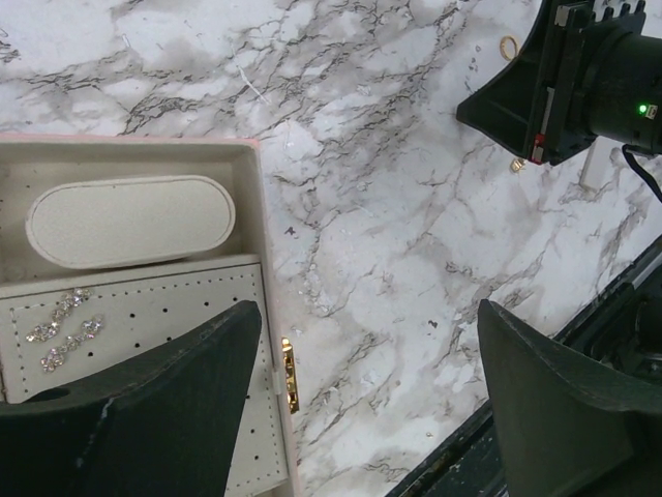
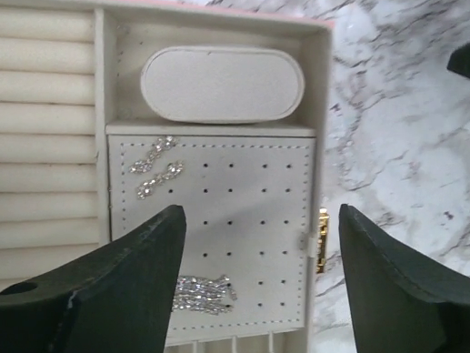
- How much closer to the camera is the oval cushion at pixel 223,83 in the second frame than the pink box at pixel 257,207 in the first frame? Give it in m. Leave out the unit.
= 0.027
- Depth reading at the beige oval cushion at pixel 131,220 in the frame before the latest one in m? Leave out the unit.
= 0.170
